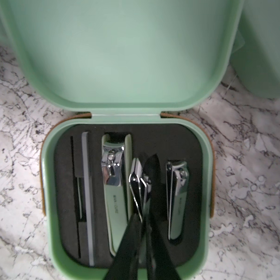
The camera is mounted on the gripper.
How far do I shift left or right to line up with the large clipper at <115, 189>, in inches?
I'd say 0.7 in left.
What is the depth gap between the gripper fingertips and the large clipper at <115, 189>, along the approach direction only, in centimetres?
1.4 cm forward.
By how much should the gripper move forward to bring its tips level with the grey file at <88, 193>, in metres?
0.017 m forward.
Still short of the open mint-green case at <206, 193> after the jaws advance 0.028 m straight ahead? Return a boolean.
False
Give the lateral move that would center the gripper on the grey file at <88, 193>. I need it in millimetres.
Estimate: 38 mm left.
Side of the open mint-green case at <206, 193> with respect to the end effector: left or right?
Looks like right.
